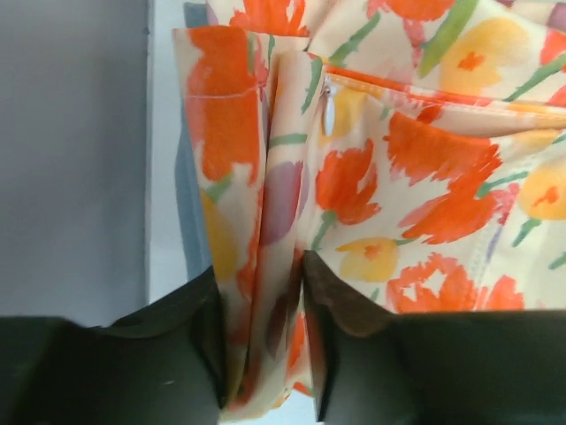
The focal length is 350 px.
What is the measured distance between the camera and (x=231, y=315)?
0.358ft

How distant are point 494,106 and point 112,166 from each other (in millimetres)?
197

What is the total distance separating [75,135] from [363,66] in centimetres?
14.5

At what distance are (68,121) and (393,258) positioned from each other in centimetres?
16.9

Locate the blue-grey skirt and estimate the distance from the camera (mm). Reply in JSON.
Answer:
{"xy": [189, 213], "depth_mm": 195}

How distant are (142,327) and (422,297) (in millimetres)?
122

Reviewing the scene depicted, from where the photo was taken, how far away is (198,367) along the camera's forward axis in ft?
0.243

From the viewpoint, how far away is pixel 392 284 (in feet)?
0.496

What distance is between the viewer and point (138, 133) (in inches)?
8.44

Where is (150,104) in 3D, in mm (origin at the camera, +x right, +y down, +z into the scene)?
(-81, -68, 207)

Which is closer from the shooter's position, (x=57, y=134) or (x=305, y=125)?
(x=305, y=125)

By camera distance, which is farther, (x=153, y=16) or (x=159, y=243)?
(x=159, y=243)

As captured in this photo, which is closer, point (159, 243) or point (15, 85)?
point (15, 85)

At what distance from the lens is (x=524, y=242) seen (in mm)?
145

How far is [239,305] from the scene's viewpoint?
4.28 inches

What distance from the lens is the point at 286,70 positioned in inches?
4.41

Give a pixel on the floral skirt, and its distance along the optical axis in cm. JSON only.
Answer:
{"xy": [265, 221], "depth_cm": 11.2}

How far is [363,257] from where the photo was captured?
15.0 cm

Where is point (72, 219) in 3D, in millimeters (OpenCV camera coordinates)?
(-115, 1, 186)
